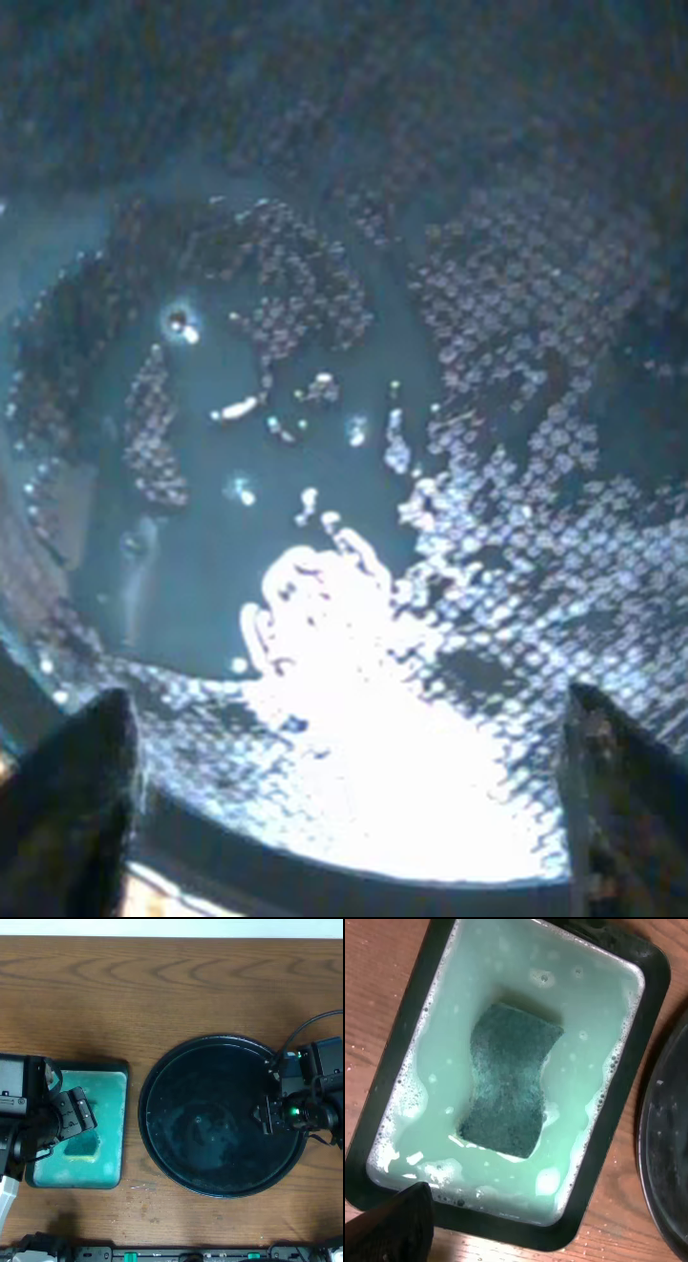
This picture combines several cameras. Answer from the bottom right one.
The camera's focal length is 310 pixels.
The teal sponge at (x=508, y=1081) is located 7 inches from the end effector's fingertips.
